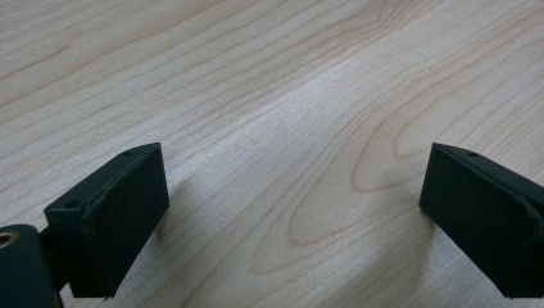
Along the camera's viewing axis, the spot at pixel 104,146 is 3.2 inches out.
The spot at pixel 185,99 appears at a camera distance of 3.5 inches.
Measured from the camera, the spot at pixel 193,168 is 3.1 inches away.
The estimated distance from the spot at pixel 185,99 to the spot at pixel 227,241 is 1.8 inches.
